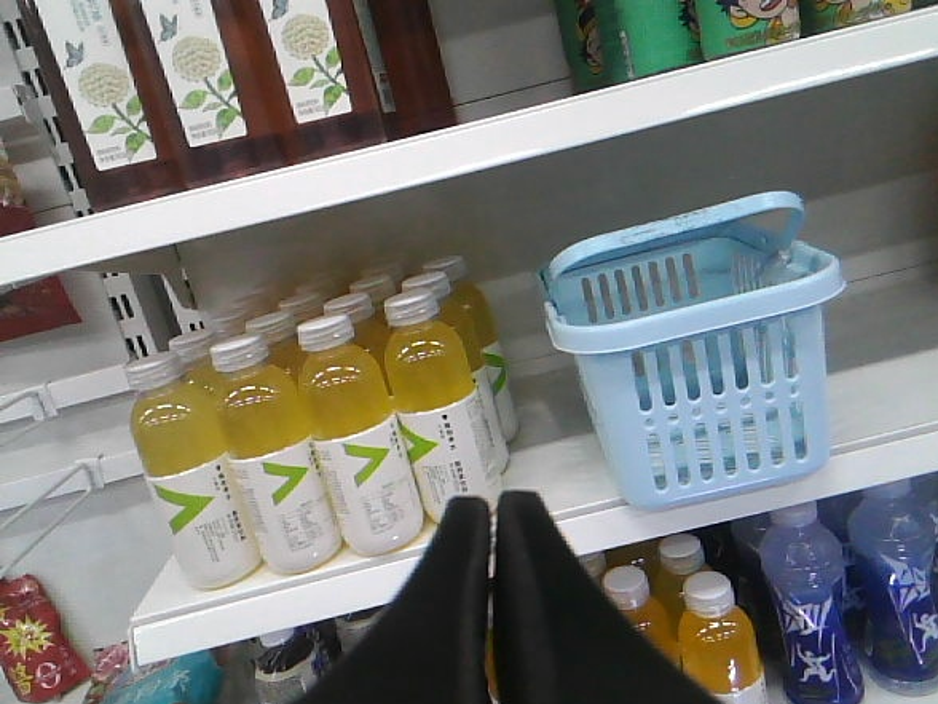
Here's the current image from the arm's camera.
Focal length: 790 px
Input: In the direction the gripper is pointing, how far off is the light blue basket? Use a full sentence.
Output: The forward distance from the fingertips along the approach axis to the light blue basket is 371 mm.
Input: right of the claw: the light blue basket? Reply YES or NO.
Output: YES.
